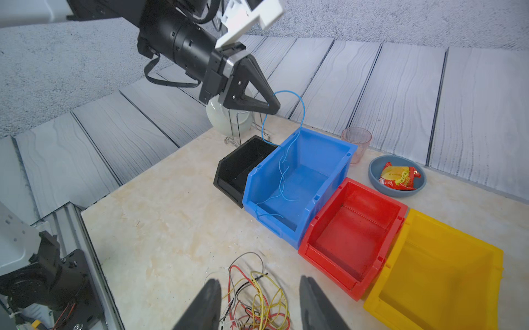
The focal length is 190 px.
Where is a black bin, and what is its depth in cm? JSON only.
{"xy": [235, 165], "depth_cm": 53.7}
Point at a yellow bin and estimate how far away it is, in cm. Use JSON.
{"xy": [436, 288], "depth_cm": 31.3}
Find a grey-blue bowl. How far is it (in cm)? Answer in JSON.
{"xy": [377, 164], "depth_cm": 47.3}
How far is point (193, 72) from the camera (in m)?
0.25
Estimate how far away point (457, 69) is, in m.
0.38
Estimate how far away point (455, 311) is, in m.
0.27
